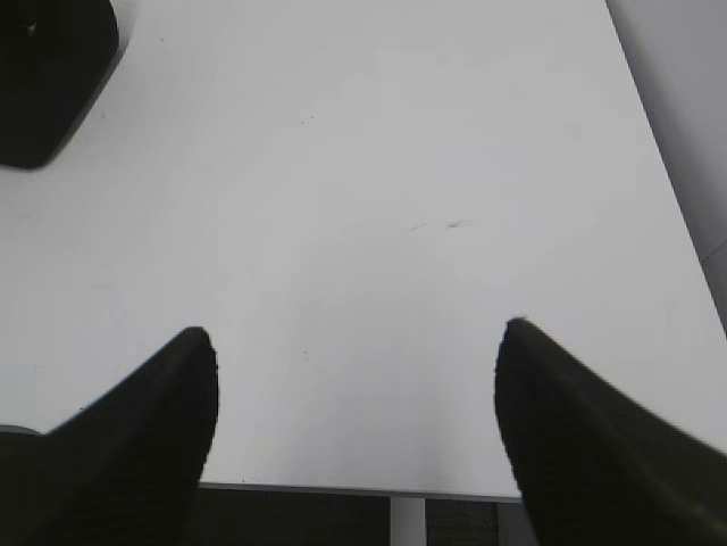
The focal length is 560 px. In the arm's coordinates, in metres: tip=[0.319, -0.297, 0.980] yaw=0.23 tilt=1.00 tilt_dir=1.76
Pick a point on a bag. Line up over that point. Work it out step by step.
Bag: pixel (52, 75)
Where the gripper would land: (331, 512)
Offset right in the image: about -0.195 m
Offset up in the image: about 0.269 m
Image right, in the arm's axes = (cos(yaw), sin(yaw)) = (cos(0.23), sin(0.23)) = (0.974, 0.228)
Image up, in the arm's axes = (-sin(yaw), cos(yaw)) = (-0.228, 0.974)
Move = offset right * image right + offset up * image up = -0.195 * (0.974, 0.228) + 0.269 * (-0.228, 0.974) = (-0.251, 0.218) m
Goal = tip + move = (0.319, -0.297) + (-0.251, 0.218) = (0.068, -0.079) m
Length of the move = sqrt((-0.251)^2 + 0.218^2) = 0.332 m
Lined up already (within 0.02 m)? 0.332 >= 0.02, so no
